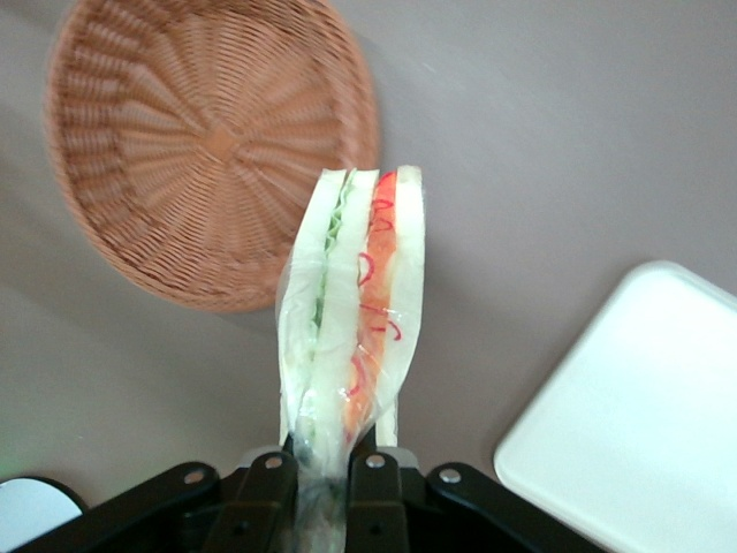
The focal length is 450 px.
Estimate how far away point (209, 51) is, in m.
0.390
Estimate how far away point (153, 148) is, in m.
0.419
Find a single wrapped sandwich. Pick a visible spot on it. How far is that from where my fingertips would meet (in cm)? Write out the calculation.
Where the fingertips would meet: pixel (338, 425), depth ~ 16.3 cm
Single wrapped sandwich: pixel (351, 312), depth ~ 13.9 cm
Ahead = object depth - fingertip depth = 13.9 - 16.3 = -2.4 cm
Right of the fingertips ~ 0.6 cm
Down from the fingertips ~ -4.3 cm
Distance = sqrt(ahead**2 + right**2 + down**2) = sqrt((-2.4)**2 + 0.6**2 + (-4.3)**2) = 5.0 cm
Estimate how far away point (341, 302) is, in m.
0.140
